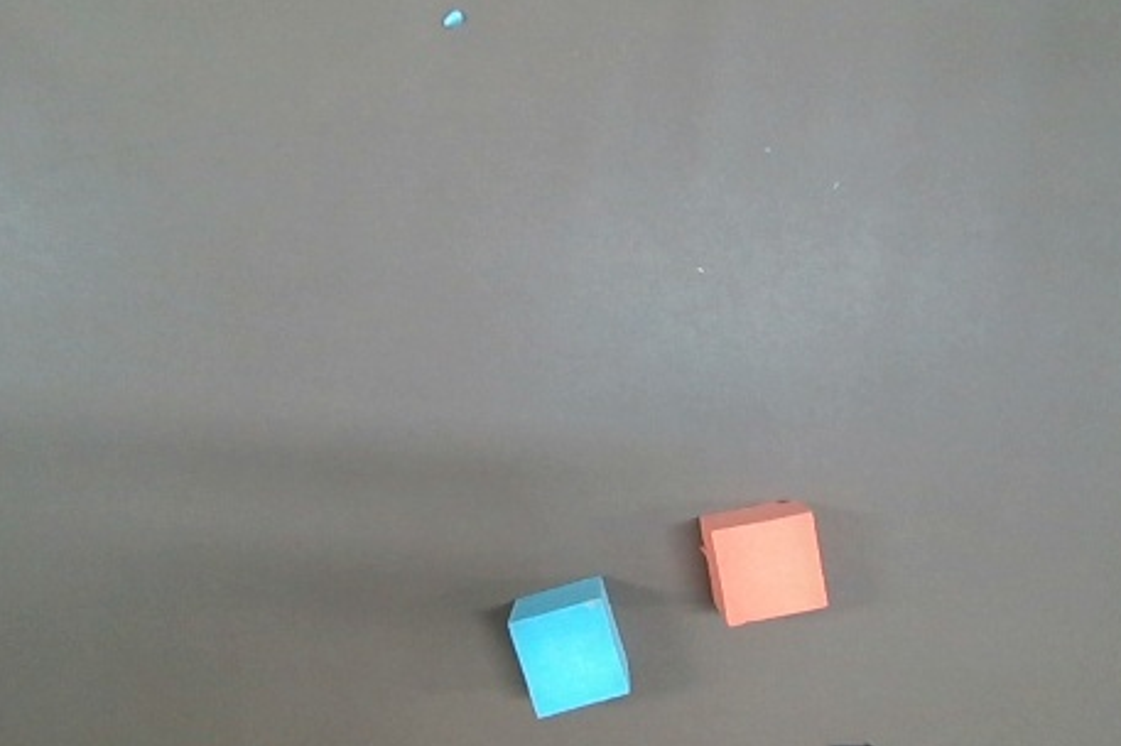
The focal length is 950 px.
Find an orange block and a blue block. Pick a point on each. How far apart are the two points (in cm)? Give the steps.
Orange block: at (764, 548), depth ≈ 56.2 cm
Blue block: at (567, 644), depth ≈ 56.6 cm
Offset across the image ≈ 13.0 cm
Depth offset = 56.6 - 56.2 = 0.4 cm
Total distance = √(offset across the image² + depth offset²) = √(13.0² + 0.4²) = 13.0 cm
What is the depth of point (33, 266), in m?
0.599
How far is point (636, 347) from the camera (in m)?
0.611
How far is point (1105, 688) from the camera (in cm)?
63.1
